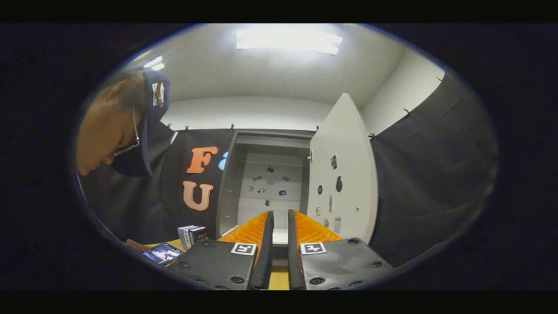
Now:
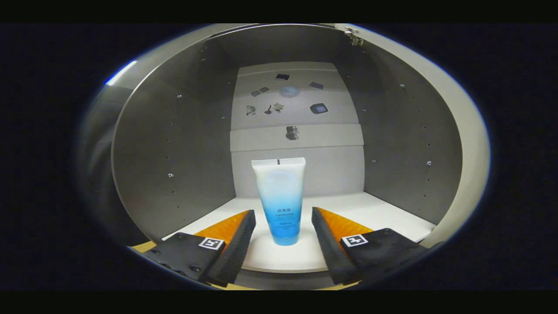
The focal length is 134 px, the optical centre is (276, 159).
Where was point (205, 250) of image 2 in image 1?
on the gripper
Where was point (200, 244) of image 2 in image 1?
on the gripper
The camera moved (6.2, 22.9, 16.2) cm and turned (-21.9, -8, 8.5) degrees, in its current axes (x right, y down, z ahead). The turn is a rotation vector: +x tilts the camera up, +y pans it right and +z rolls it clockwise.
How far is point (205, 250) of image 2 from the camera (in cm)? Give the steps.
In image 1: it moves with the camera, so can't triangulate
Depth by eye ≈ 5.9 cm
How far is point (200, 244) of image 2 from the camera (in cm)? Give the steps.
In image 1: it moves with the camera, so can't triangulate
Depth by eye ≈ 6.4 cm
